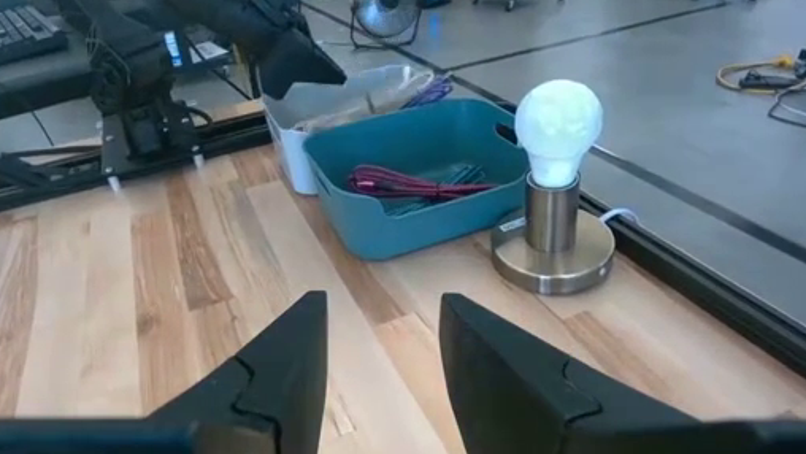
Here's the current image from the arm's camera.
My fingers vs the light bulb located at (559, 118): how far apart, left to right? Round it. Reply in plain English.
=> About 14 cm to the right.
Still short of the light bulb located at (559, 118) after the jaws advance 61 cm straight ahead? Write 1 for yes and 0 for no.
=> 0
